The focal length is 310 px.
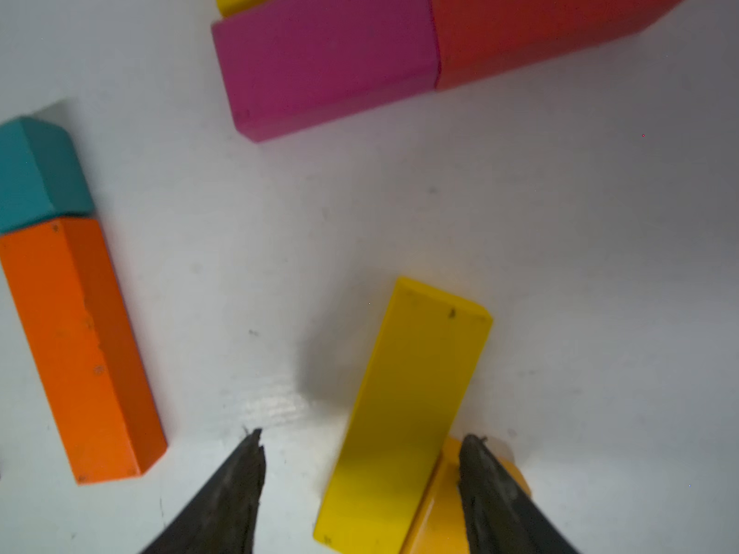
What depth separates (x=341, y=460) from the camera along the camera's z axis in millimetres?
102

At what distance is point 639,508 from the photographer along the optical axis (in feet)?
0.38

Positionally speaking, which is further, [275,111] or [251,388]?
[251,388]

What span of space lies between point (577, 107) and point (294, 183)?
0.09m

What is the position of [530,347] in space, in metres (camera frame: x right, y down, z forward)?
(0.054, 0.022, 0.109)

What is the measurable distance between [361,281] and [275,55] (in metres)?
0.07

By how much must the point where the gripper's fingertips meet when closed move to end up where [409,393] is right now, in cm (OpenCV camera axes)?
(1.3, -1.7, 0.3)

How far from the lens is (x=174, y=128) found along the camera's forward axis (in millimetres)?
101

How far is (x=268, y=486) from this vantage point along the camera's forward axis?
4.80 inches

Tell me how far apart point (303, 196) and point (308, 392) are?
0.217 ft

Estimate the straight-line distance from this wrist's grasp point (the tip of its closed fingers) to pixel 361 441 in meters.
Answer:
0.006

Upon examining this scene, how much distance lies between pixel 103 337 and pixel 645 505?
0.20 m

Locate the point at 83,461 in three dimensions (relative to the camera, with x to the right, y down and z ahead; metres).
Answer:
(-0.106, 0.064, 0.108)

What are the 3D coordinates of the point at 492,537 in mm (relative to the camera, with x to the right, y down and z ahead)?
(31, 62, 81)

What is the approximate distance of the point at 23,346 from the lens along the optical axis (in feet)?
0.38

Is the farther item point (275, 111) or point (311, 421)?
point (311, 421)

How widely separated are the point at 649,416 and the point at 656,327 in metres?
0.03

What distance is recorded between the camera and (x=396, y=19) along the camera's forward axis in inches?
3.26

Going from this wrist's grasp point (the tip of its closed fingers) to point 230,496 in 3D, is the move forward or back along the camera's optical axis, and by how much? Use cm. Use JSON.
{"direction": "back", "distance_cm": 2.2}

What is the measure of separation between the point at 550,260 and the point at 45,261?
0.17m

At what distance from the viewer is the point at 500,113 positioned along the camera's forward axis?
0.10 m

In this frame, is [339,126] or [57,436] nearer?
[339,126]

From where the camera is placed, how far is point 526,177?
100mm

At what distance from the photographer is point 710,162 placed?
3.91 inches

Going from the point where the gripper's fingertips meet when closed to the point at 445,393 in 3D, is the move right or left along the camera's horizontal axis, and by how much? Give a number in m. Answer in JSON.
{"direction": "right", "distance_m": 0.024}
